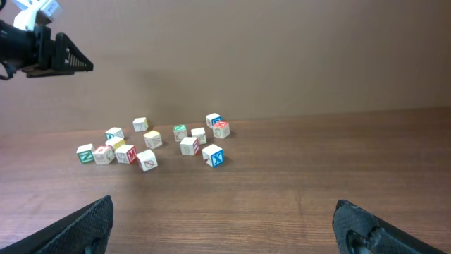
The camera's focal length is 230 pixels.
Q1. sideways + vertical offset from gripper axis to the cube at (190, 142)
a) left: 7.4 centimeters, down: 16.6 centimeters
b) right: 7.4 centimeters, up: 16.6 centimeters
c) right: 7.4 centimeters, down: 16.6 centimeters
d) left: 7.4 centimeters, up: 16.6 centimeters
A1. a

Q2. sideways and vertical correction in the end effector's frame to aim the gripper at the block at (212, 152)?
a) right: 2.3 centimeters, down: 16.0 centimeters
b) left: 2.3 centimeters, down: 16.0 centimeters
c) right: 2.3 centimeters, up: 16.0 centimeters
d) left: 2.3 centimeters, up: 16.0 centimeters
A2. b

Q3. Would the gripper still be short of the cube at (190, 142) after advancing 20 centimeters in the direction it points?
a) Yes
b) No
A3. a

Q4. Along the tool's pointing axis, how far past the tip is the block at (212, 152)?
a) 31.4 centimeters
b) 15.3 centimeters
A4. a

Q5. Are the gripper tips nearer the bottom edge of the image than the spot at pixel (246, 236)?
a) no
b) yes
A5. a

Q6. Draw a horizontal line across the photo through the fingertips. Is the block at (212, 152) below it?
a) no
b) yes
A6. a

